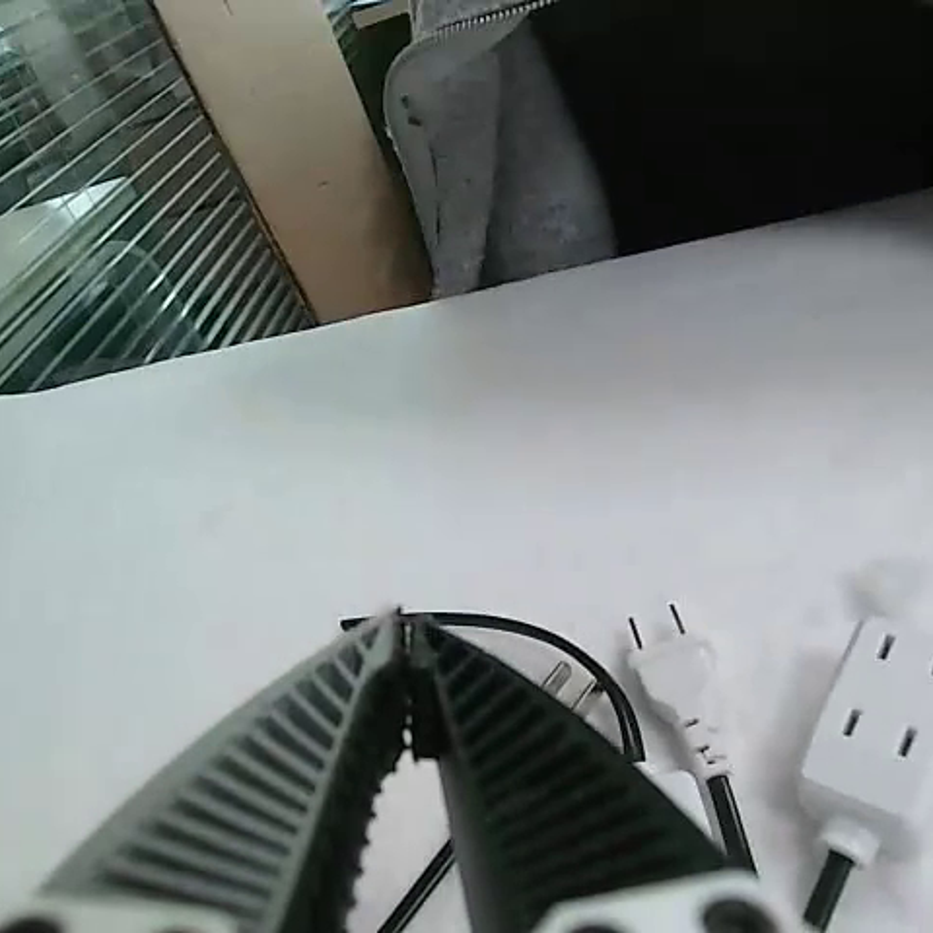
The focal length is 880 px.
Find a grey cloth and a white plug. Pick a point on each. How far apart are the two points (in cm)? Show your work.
Grey cloth: pixel (508, 199), depth ≈ 37.0 cm
White plug: pixel (885, 737), depth ≈ 19.3 cm
Difference across the image ≈ 18.3 cm
Depth difference = 37.0 − 19.3 = 17.7 cm
Total distance = √(difference across the image² + depth difference²) = √(18.3² + 17.7²) = 25.5 cm
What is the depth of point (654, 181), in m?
0.39
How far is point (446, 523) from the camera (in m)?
0.28
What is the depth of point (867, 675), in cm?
20.3
